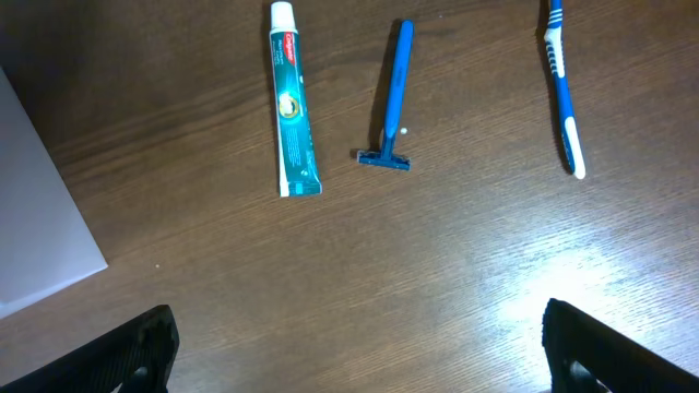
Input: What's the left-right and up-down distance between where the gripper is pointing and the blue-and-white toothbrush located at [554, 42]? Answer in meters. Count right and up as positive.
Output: 0.158, 0.066
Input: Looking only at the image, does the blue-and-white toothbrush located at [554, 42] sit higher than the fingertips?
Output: yes
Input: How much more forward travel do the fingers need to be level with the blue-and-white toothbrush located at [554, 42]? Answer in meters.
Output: 0.224
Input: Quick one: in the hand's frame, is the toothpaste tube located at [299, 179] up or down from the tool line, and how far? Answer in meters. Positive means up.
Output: -0.035
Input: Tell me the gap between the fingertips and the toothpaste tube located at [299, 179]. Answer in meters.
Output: 0.197
